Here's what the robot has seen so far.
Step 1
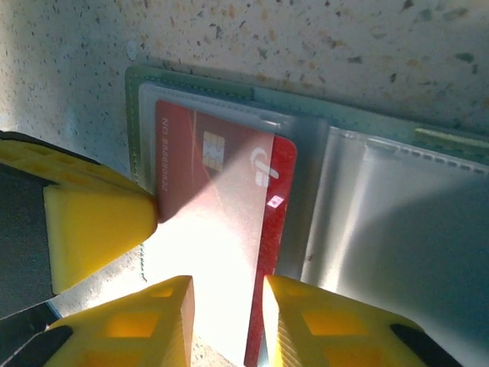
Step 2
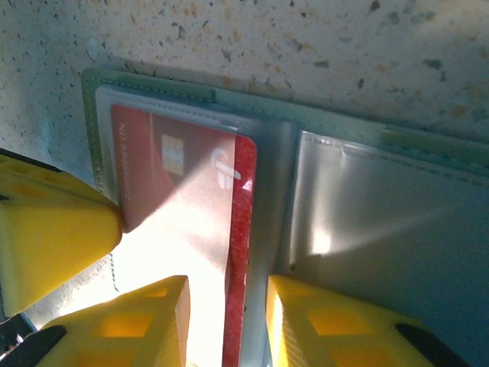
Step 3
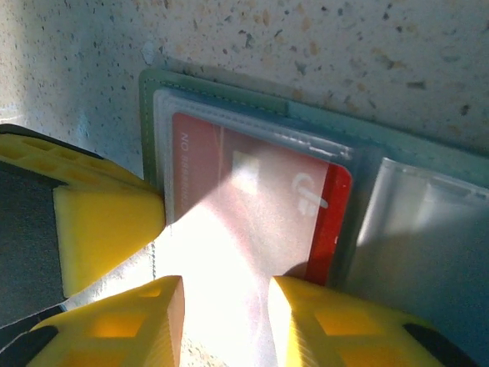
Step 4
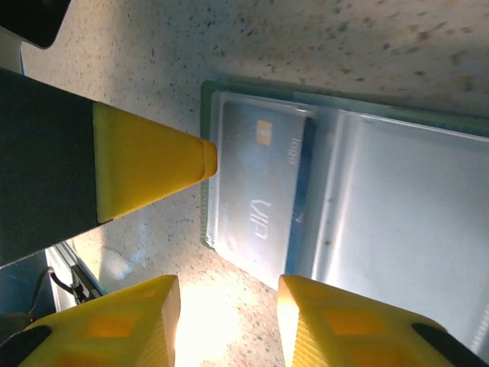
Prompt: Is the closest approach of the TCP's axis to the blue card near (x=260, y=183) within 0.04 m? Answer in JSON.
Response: {"result": true}

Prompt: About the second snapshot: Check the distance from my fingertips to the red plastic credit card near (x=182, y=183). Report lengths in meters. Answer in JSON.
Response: {"result_m": 0.033}

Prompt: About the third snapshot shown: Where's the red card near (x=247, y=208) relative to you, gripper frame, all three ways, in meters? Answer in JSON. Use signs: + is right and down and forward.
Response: {"right_m": 0.005, "down_m": -0.022, "forward_m": 0.010}

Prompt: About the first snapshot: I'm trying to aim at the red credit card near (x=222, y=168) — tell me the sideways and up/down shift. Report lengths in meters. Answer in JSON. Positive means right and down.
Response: {"right_m": -0.002, "down_m": -0.029}

